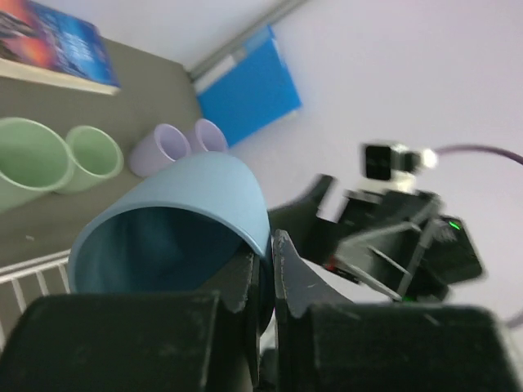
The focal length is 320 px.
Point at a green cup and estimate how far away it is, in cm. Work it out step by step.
Location: (37, 167)
Opposite edges: (36, 122), (36, 198)
Size in pixels = 198 - 122 = 76 px
Actual size ≈ 8.9 cm
Depth = focal length * actual size / size in pixels = 320 * 8.9 / 76 = 37.5 cm
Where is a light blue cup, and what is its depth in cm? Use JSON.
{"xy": [166, 237], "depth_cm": 17.4}
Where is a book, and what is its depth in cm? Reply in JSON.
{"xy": [50, 46], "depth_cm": 53.7}
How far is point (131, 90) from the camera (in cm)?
70.2
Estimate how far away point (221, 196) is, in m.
0.123
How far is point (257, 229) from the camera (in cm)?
11.8
